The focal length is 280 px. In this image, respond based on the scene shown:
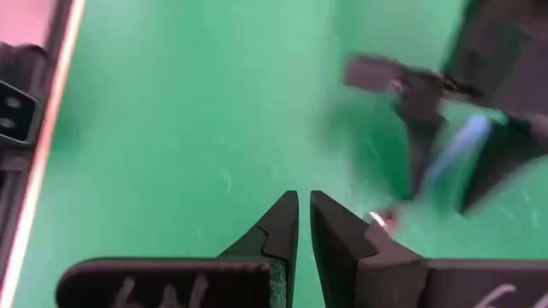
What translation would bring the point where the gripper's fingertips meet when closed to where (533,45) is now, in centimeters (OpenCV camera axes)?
(9.5, -6.4, 0.5)

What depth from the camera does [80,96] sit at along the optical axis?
0.267 metres

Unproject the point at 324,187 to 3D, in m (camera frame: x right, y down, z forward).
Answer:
(0.038, 0.027, 0.229)

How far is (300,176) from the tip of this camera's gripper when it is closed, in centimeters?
12.4

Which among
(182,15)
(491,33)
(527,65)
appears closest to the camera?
(527,65)

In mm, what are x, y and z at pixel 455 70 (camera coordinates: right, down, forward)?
(105, -50, 163)

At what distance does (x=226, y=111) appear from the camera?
10.00 inches

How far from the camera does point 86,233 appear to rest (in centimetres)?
22.7

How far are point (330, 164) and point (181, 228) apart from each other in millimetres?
134

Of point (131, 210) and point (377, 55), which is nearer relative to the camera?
point (131, 210)

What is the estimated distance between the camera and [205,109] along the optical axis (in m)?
0.256

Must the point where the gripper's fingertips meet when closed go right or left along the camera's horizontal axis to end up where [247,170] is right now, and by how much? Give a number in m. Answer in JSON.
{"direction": "left", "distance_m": 0.037}

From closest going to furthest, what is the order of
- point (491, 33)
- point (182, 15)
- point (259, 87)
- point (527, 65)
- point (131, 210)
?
point (527, 65)
point (491, 33)
point (131, 210)
point (259, 87)
point (182, 15)

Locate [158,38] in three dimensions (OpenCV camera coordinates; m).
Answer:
(-0.123, -0.120, 0.282)

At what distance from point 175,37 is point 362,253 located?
11.40 inches

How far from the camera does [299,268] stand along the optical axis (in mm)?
212

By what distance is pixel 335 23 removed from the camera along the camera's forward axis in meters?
0.278

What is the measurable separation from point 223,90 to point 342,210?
0.204 meters

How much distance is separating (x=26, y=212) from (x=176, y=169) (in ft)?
0.435

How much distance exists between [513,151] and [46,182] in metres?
0.359

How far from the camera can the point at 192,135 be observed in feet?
0.816

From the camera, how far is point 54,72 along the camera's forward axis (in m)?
0.278

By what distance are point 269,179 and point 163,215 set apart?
0.092 m

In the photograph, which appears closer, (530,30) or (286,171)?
(530,30)

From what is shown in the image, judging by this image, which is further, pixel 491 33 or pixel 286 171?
pixel 286 171

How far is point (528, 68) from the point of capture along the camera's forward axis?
117 millimetres

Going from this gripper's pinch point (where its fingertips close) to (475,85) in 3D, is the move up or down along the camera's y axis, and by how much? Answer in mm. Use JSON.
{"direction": "up", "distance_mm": 58}
